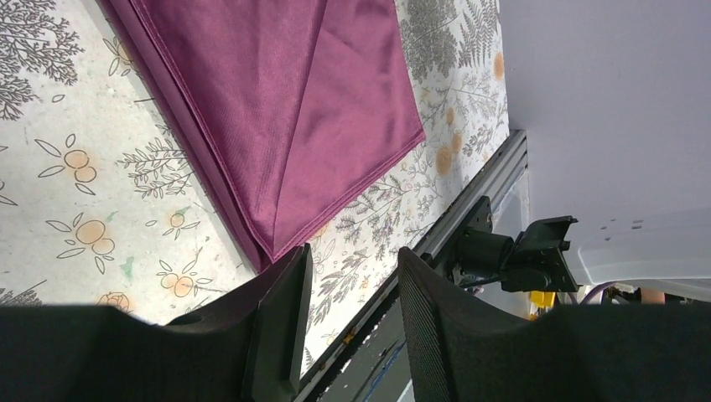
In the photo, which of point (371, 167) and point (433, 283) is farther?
point (371, 167)

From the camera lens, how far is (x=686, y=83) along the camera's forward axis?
0.51m

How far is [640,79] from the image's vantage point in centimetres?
53.9

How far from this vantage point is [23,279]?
0.16 m

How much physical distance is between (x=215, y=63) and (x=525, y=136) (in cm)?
62.4

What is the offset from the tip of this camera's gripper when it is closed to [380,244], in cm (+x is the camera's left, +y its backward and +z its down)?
(-2.6, -22.3, 2.3)

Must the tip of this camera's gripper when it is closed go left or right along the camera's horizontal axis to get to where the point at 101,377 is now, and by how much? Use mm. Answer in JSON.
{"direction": "left", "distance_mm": 22}

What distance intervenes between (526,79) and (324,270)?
0.54 meters

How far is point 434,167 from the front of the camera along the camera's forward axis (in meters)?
0.44

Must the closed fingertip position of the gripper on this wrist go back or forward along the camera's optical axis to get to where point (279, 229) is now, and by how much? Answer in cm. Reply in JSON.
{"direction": "forward", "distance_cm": 11.9}

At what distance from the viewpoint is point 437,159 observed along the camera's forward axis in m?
0.44

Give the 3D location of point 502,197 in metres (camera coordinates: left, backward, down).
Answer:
(-0.252, -0.623, -0.013)

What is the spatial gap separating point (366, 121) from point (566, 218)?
286 mm

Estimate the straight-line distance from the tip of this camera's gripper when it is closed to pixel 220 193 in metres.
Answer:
0.12

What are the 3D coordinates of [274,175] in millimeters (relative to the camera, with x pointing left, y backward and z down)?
(59, -256, -21)

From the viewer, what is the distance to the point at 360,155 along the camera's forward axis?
0.33 meters

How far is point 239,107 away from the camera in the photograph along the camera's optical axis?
0.23 m

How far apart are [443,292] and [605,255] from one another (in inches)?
14.27

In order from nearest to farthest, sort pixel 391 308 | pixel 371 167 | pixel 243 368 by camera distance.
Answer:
pixel 243 368, pixel 371 167, pixel 391 308

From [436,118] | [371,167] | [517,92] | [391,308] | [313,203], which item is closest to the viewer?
[313,203]

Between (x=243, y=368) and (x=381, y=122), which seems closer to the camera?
(x=243, y=368)

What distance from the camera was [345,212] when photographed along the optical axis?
0.33 m

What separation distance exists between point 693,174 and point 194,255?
2.367ft

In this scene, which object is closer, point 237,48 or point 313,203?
point 237,48

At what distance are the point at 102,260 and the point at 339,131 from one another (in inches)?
7.54

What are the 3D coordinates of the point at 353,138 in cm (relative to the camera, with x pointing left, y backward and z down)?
(0.3, -32.2, -5.9)

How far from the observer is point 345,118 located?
1.021 ft
